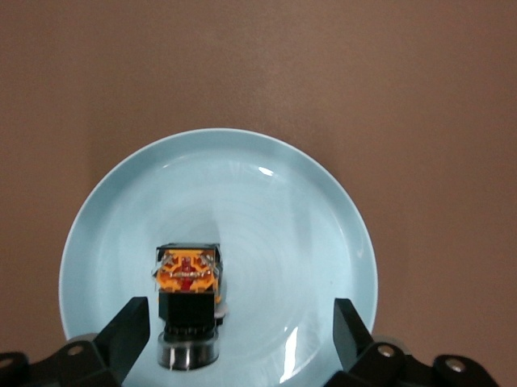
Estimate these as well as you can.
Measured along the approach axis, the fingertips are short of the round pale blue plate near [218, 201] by 4 centimetres.
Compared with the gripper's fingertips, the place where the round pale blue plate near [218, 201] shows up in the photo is higher.
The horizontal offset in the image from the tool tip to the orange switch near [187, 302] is 3 centimetres to the left.
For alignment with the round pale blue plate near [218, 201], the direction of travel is left.
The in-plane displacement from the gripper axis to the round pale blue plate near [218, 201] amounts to 2 centimetres to the left and 6 centimetres up.
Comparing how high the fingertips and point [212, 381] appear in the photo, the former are higher.
